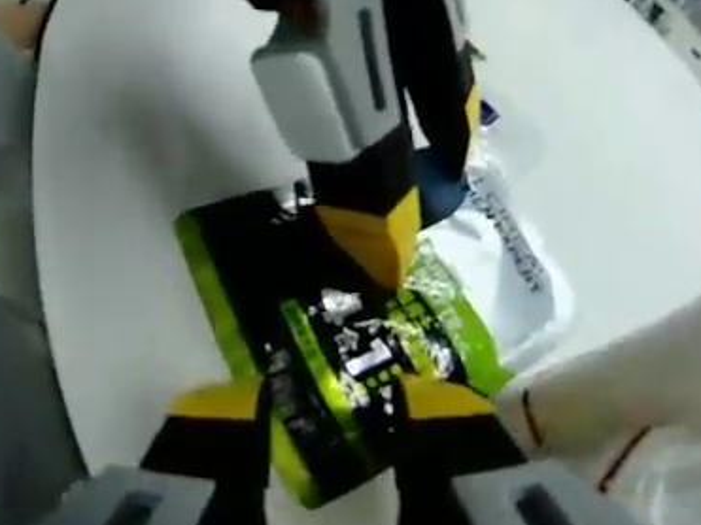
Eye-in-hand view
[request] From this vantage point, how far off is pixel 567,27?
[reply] 0.360 meters
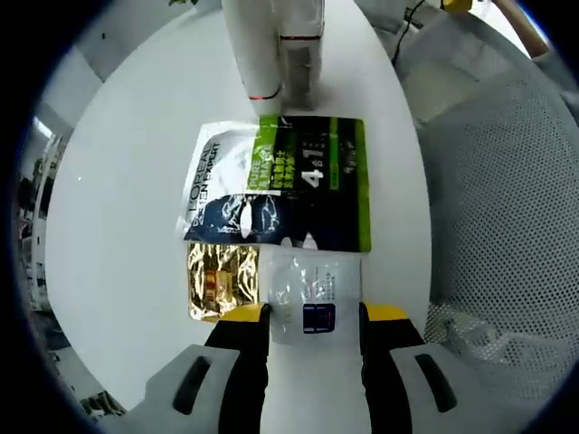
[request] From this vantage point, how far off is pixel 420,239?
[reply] 0.138 meters
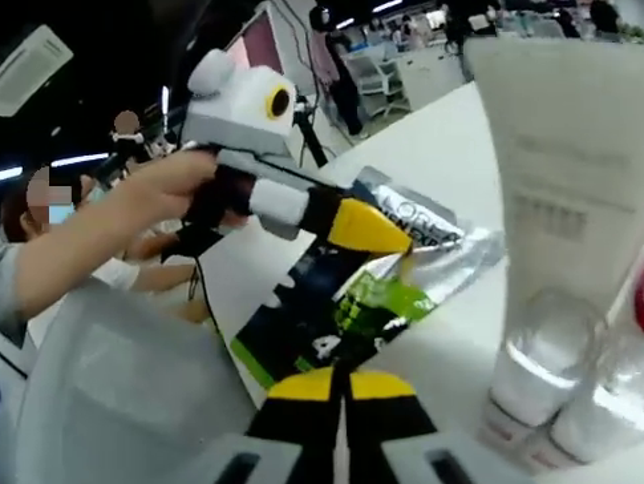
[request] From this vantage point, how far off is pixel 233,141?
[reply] 0.174 meters
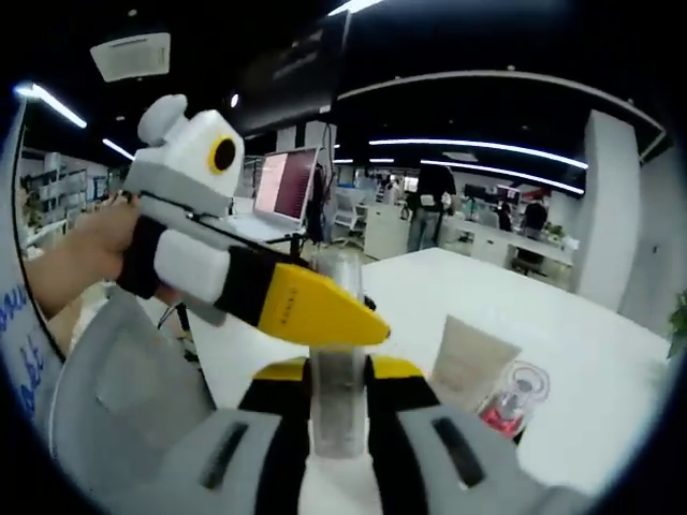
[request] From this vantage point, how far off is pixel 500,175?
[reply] 4.034 meters
